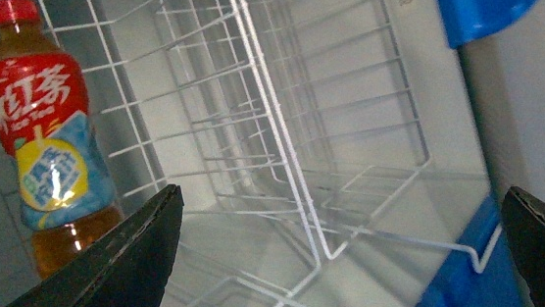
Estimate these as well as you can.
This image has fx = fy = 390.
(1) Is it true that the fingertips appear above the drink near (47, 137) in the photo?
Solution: no
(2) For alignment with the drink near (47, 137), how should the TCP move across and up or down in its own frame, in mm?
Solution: left: 183 mm, down: 75 mm
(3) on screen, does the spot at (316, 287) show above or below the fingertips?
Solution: below
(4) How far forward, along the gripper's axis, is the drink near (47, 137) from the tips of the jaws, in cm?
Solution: 14.0 cm
